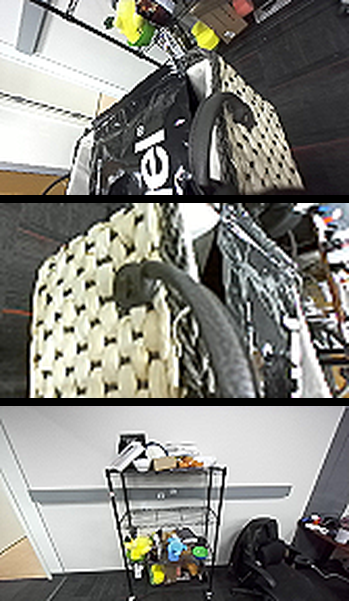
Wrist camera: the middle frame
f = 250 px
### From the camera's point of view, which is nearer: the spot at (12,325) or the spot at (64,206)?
spot at (12,325)

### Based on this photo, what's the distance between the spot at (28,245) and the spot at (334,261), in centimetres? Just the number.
182.8

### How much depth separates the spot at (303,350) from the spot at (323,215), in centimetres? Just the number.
139.1

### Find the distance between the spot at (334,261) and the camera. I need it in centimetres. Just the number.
171.8

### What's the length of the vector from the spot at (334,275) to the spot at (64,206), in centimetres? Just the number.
177.4

